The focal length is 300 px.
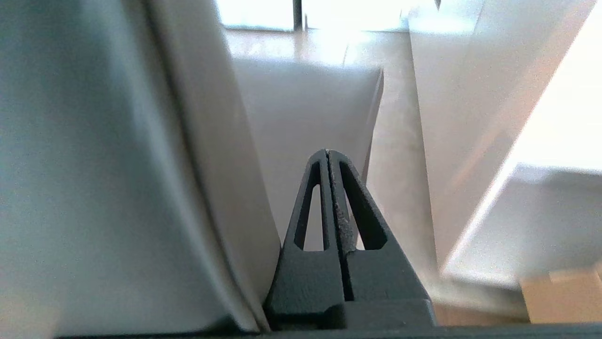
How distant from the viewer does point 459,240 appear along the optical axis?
0.58m

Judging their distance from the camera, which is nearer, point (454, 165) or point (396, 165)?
point (454, 165)

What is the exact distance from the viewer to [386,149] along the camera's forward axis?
1128 millimetres

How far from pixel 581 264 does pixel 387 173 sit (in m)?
0.55

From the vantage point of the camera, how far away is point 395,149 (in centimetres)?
112.9

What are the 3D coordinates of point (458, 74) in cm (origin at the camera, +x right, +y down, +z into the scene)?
(40.1, -24.8, 77.8)

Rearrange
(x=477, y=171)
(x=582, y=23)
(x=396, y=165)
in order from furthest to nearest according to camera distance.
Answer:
1. (x=396, y=165)
2. (x=477, y=171)
3. (x=582, y=23)

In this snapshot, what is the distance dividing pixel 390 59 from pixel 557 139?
1326mm

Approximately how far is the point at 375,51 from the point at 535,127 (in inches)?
56.07

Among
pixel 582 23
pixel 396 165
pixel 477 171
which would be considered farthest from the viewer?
pixel 396 165

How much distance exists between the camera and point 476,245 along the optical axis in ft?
2.24

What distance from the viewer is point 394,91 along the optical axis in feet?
4.56

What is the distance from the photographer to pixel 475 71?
0.66 meters

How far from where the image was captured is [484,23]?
634mm

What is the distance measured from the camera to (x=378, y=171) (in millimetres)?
1058

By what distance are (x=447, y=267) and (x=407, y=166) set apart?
0.48 meters

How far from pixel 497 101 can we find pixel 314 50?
4.577 feet

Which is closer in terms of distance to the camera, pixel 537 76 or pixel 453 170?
pixel 537 76

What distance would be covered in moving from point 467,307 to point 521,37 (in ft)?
1.96

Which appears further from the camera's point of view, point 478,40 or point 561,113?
point 478,40

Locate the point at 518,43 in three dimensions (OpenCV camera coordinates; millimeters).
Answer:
(334, -198, 464)

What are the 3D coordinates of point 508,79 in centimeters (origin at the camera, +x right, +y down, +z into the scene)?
(32.9, -14.6, 48.0)

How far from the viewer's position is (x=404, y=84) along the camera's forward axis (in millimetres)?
1425
